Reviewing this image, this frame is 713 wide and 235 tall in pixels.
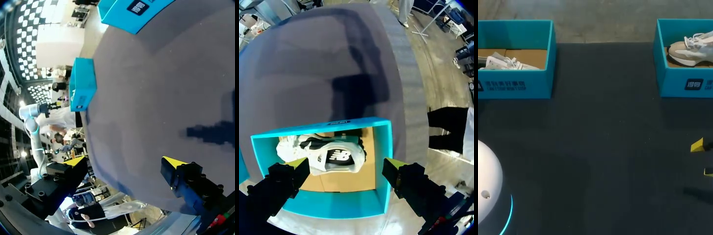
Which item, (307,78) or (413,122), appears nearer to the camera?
(307,78)

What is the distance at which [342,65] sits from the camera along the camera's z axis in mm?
319

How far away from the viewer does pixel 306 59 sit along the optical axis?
308 mm

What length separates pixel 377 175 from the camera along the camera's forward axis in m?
0.313

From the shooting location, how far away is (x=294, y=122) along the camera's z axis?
0.316m

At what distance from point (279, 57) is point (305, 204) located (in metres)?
0.610

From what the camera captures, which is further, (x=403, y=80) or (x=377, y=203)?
(x=403, y=80)

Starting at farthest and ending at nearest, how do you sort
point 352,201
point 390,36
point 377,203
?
point 390,36 > point 352,201 > point 377,203

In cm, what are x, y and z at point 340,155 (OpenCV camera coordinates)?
(-4.6, 11.0, 27.9)

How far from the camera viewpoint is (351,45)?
12.49 inches

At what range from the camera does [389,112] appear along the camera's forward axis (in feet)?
1.103

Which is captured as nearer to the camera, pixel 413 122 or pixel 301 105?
pixel 301 105

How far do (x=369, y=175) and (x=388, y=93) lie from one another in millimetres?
298

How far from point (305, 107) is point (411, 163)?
457mm

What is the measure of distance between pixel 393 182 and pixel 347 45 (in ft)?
1.340

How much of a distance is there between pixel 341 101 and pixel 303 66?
0.196 meters

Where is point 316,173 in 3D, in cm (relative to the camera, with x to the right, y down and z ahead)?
(-10.0, 14.3, 22.1)

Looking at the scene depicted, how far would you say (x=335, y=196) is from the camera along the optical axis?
0.314 metres

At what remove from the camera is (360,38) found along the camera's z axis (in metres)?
0.318

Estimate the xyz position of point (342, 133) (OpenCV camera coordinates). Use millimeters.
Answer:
(-44, 51, 326)

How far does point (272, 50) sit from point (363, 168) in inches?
25.79

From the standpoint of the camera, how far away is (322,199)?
288mm

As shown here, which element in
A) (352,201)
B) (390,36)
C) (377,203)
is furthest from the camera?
(390,36)
